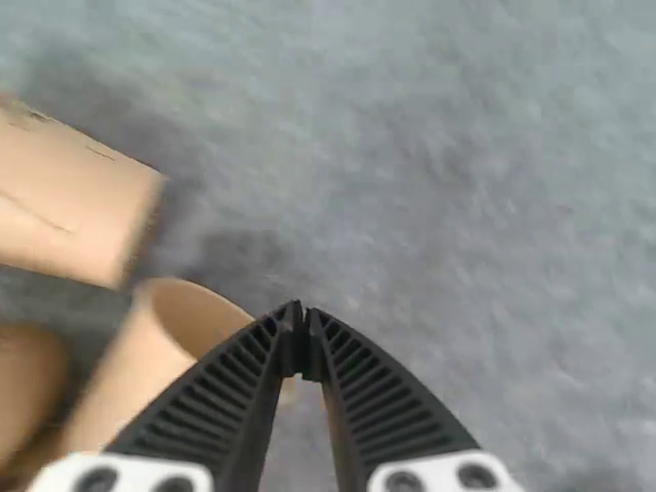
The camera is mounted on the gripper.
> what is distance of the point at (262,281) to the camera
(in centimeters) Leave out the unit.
22.8
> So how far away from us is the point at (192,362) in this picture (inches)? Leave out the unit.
6.0
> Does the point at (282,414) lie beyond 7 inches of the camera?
yes
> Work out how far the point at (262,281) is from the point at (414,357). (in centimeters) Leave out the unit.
8.7
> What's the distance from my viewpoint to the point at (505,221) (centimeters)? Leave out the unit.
24.6
